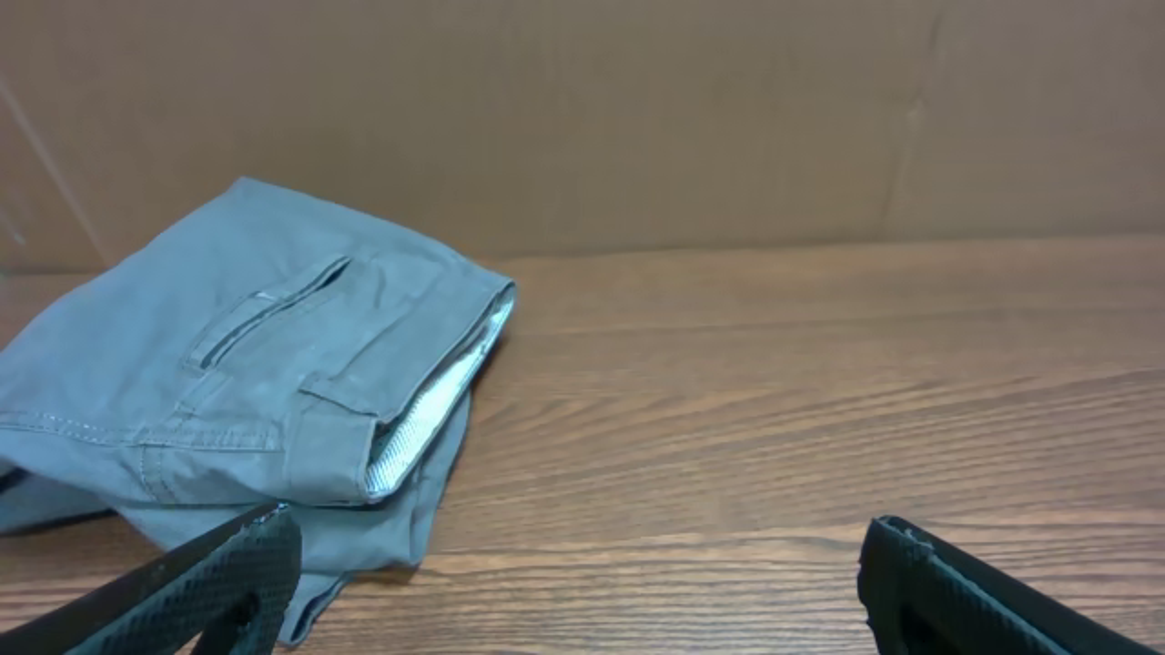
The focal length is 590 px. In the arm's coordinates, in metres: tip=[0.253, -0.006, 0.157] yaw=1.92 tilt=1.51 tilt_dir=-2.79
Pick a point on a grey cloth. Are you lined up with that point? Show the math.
Grey cloth: pixel (244, 373)
Where the gripper would land, going straight down: below the picture
Error right in the picture ≈ -0.175 m
Error up in the picture ≈ 0.184 m
Picture right, in the arm's axes = (cos(yaw), sin(yaw)) = (cos(1.92), sin(1.92)) = (-0.342, 0.940)
Picture up, in the arm's axes = (-sin(yaw), cos(yaw)) = (-0.940, -0.342)
Move = error right × picture right + error up × picture up = -0.175 × (-0.342, 0.940) + 0.184 × (-0.940, -0.342) = (-0.113, -0.227) m
New position = tip + move = (0.253, -0.006) + (-0.113, -0.227) = (0.140, -0.233) m
Distance to move = √((-0.113)² + (-0.227)²) = 0.254 m
Lined up (within 0.02 m)? 0.254 ≥ 0.02, so no
